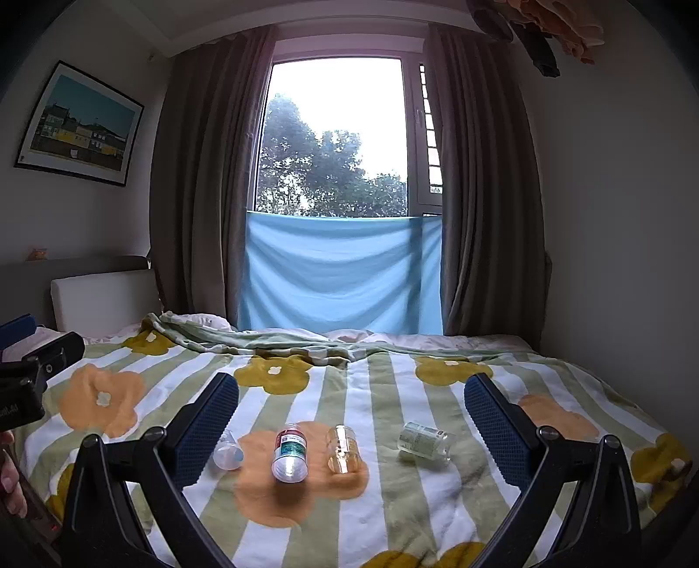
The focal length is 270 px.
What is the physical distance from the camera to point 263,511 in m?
0.31

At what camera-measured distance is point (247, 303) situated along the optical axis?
1397mm

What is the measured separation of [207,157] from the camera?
1.07 metres

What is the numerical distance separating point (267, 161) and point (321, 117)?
406 mm

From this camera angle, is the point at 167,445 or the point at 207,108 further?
the point at 207,108

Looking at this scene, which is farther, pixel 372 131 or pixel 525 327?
pixel 372 131

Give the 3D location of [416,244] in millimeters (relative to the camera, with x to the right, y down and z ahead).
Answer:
(349, -284, 1358)

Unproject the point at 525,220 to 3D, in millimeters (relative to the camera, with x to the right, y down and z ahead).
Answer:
(888, -397, 1113)

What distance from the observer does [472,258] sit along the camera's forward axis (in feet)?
3.75

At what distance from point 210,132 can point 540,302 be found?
188.8cm

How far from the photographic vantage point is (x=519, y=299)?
118.0cm

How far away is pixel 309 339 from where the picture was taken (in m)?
1.00

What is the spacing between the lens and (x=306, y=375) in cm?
79.1

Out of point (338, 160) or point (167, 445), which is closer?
point (167, 445)

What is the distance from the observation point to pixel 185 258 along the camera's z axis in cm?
117.2

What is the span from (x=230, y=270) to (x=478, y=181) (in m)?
1.28

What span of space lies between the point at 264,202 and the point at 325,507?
141.2cm

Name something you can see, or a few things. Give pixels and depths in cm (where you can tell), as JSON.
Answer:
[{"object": "red-and-green labelled bottle", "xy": [291, 455], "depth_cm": 38.1}, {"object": "window", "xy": [332, 140]}, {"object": "clear labelled jar", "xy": [425, 441]}, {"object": "amber clear cup", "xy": [344, 450]}, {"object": "striped floral blanket", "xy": [393, 503], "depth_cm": 33.5}]
